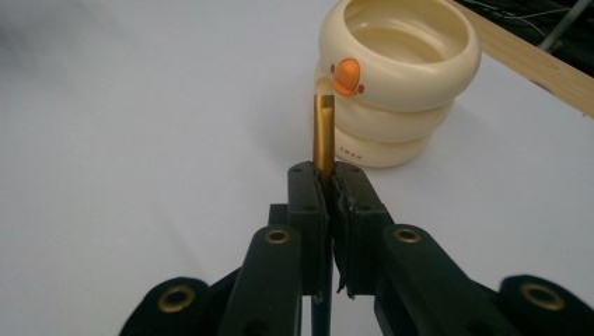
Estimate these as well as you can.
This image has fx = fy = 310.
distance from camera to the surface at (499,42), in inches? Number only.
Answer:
15
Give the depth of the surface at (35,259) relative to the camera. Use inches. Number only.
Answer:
8
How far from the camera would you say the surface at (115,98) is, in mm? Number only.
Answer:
274
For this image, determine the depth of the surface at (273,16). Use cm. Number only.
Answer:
35
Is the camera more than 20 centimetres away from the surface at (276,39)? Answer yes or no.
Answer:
yes
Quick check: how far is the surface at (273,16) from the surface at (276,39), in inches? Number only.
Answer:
2
